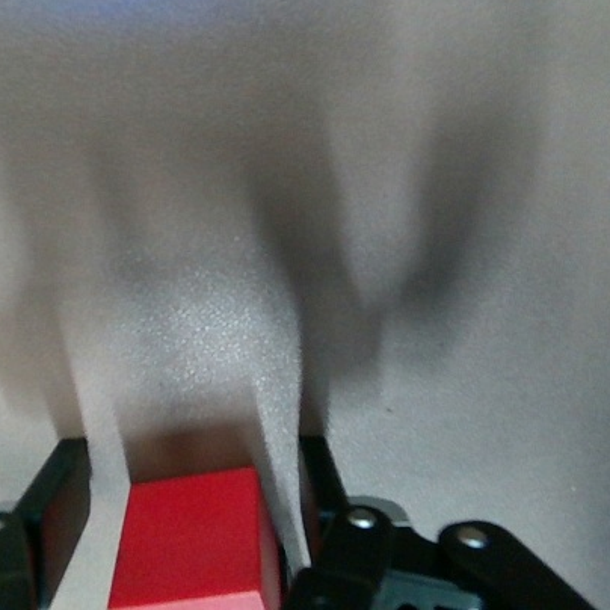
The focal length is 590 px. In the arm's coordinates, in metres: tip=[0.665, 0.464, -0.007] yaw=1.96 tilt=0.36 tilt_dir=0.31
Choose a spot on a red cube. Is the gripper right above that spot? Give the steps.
Red cube: pixel (198, 545)
Spot straight below the gripper: (191, 462)
Gap right in the image ~ 0.004 m
Gap up in the image ~ 0.004 m
Image right, in the arm's axes = (cos(yaw), sin(yaw)) = (cos(1.96), sin(1.96)) = (-0.379, 0.925)
Image up, in the arm's axes = (-sin(yaw), cos(yaw)) = (-0.925, -0.379)
Move = gap right * image right + gap up * image up = 0.004 * (-0.379, 0.925) + 0.004 * (-0.925, -0.379) = (-0.005, 0.002) m
New position = tip + move = (0.665, 0.464) + (-0.005, 0.002) = (0.660, 0.466) m
Distance to move = sqrt((-0.005)**2 + 0.002**2) = 0.005 m
Lined up (within 0.02 m)? 0.005 < 0.02, so yes
